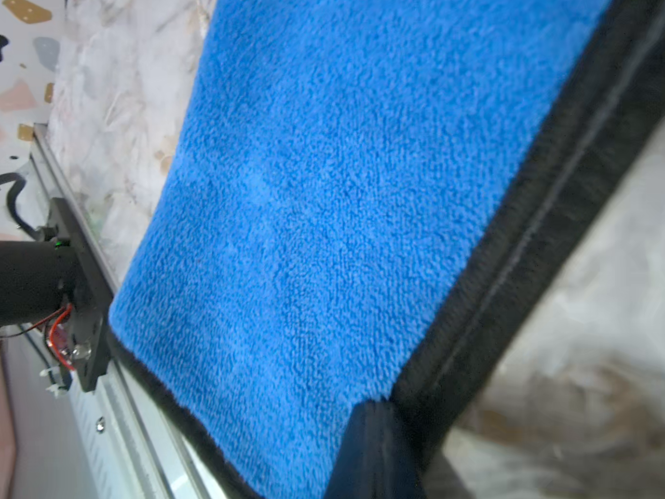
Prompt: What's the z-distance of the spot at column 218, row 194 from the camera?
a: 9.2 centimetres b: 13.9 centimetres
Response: b

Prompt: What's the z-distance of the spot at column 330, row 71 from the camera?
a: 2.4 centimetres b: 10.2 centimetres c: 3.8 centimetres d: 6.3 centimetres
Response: b

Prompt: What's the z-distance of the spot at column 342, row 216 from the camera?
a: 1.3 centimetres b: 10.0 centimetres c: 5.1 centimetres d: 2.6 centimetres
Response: b

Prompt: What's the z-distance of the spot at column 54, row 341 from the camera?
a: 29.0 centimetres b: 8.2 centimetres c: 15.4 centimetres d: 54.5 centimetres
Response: a

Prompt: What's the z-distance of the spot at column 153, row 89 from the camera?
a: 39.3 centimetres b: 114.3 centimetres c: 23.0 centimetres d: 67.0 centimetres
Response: c

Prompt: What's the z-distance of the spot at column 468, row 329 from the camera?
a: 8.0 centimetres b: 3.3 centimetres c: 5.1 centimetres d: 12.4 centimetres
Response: a

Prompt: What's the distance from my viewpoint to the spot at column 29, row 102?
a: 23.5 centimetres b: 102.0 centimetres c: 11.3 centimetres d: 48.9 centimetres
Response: d

